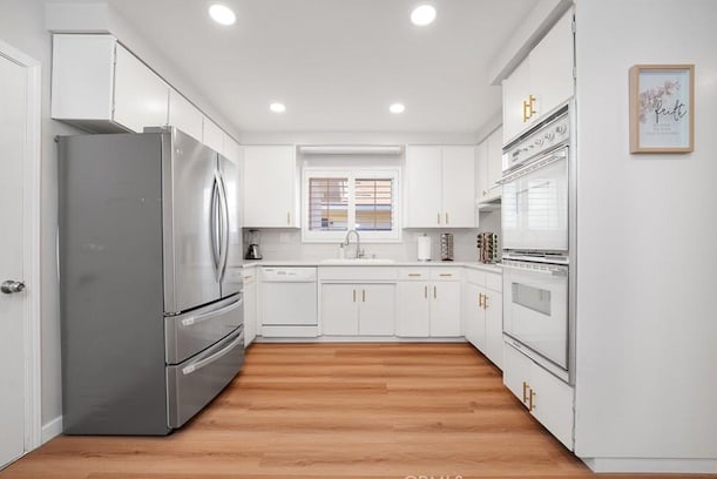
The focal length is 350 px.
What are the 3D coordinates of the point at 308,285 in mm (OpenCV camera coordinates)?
(-572, 524, 3956)

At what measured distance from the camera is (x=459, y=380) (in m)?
2.86

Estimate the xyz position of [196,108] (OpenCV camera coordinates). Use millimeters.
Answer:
(-1413, -1137, 3058)

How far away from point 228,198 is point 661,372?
8.98ft

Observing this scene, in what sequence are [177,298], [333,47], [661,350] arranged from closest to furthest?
1. [661,350]
2. [177,298]
3. [333,47]

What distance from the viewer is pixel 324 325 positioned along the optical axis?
396cm

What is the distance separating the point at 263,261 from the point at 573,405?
135 inches

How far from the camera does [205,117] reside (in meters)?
3.26

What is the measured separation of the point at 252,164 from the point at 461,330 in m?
3.11

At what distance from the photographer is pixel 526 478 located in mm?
1660

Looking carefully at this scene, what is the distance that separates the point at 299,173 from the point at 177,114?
6.43 ft

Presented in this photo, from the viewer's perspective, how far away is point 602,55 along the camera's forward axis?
5.58 ft

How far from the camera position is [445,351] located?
366cm

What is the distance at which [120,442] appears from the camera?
6.33ft

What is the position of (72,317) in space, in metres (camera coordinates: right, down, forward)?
(-1.63, 0.44, 1.97)

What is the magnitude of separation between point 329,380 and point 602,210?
7.31 ft

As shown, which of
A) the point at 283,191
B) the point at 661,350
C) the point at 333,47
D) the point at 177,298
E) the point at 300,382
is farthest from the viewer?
the point at 283,191

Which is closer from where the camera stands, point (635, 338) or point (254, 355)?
point (635, 338)

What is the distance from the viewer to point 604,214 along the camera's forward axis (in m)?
1.69

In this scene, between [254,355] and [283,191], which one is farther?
[283,191]

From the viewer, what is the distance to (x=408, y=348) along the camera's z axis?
12.4 ft

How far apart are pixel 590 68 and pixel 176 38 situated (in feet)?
7.93
